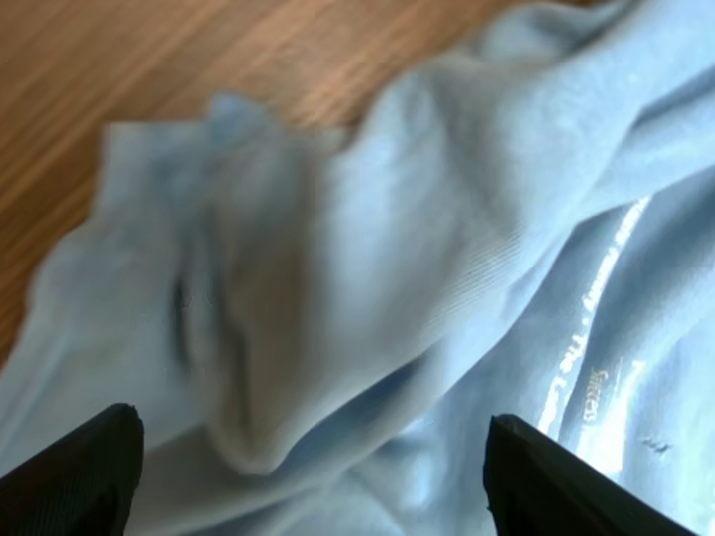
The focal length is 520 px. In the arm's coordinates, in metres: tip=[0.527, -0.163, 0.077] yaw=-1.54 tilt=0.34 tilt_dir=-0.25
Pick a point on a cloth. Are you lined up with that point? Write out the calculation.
Cloth: at (320, 288)
Where the gripper would land: (290, 327)
Gap right in the image ≈ 0.009 m
Gap up in the image ≈ 0.013 m
Image right, in the arm's axes = (cos(yaw), sin(yaw)) = (cos(-1.54), sin(-1.54)) = (0.031, -1.000)
Image up, in the arm's axes = (-sin(yaw), cos(yaw)) = (1.000, 0.031)
Move = gap right × image right + gap up × image up = 0.009 × (0.031, -1.000) + 0.013 × (1.000, 0.031) = (0.013, -0.009) m
New position = tip + move = (0.527, -0.163) + (0.013, -0.009) = (0.540, -0.172) m
Length of the move = √(0.013² + (-0.009)²) = 0.016 m
Lined up (within 0.02 m)? 0.016 < 0.02, so yes
